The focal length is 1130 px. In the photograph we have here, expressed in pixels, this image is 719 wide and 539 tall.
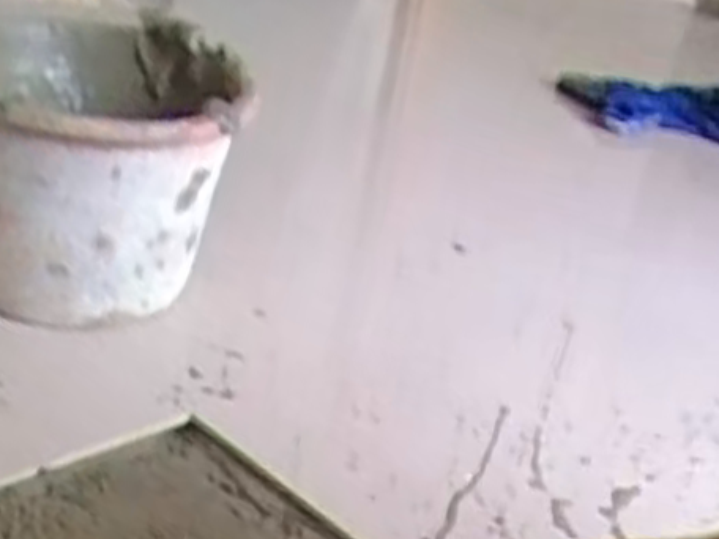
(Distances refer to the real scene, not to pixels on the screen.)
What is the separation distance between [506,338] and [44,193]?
622 mm

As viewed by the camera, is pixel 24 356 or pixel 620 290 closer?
pixel 24 356

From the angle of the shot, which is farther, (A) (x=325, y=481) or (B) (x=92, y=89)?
(B) (x=92, y=89)

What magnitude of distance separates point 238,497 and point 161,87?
429mm

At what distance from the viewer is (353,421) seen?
82.5cm

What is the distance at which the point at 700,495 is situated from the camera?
809 millimetres

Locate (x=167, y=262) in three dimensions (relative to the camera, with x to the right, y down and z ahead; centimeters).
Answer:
(-15.4, -0.6, 90.6)

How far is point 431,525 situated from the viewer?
2.436ft

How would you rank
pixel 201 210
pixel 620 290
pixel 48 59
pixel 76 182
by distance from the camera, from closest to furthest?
pixel 76 182, pixel 201 210, pixel 48 59, pixel 620 290

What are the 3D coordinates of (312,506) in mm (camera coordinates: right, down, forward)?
(-30, 155, 738)

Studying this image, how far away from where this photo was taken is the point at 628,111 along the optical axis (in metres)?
1.683

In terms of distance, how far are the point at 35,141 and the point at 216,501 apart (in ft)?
0.926

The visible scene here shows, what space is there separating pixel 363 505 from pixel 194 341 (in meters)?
0.237

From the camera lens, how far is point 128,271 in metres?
0.877

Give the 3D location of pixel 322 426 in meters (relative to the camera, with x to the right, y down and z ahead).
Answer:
(-0.027, 0.112, 0.808)

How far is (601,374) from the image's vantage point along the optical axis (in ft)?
4.117

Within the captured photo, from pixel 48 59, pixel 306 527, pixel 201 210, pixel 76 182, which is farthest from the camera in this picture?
pixel 48 59

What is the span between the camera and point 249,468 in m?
0.769

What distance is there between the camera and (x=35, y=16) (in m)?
1.020

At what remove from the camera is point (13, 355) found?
83.5 centimetres

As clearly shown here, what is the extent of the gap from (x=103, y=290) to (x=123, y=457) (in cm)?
15.7

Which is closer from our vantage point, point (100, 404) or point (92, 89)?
point (100, 404)

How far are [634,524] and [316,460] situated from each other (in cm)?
21.9
